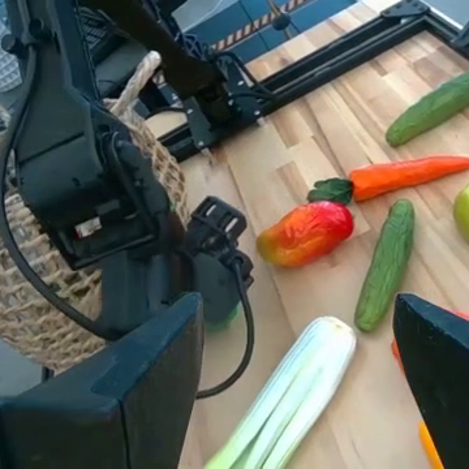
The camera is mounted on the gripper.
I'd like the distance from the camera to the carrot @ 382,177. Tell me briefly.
It's about 0.517 m away.

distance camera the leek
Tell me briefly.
Around 0.403 m.

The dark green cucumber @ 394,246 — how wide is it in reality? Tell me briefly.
My estimate is 0.035 m.

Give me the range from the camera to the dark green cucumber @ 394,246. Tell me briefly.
Depth: 0.455 m.

